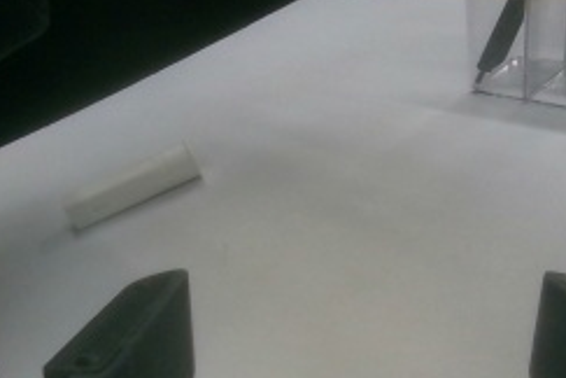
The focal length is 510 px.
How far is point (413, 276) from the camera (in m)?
0.232
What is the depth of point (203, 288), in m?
0.259
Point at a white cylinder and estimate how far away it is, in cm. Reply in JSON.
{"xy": [131, 187], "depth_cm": 32.8}
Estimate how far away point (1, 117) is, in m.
1.071
